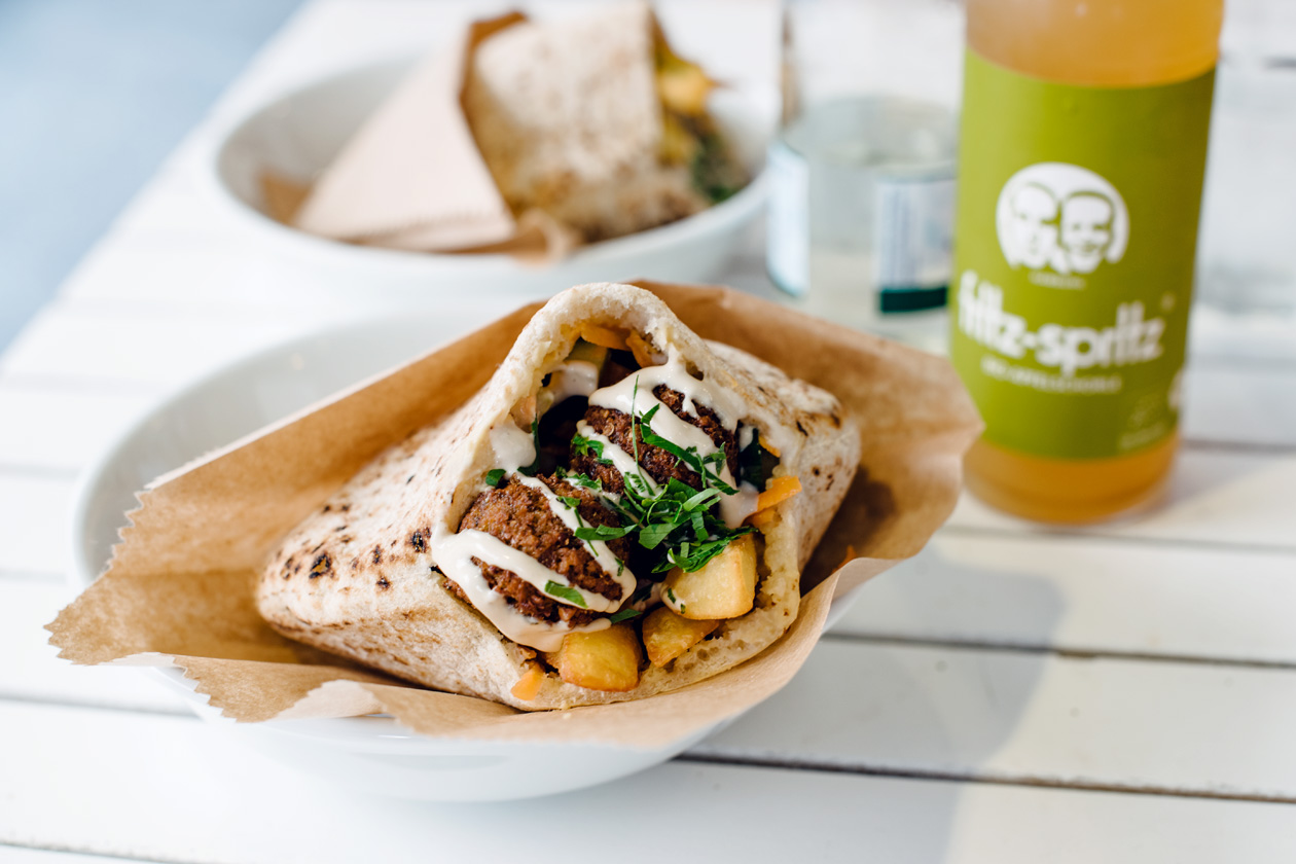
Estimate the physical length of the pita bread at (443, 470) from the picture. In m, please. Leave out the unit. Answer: 0.142
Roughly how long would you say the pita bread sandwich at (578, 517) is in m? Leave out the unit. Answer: 0.138
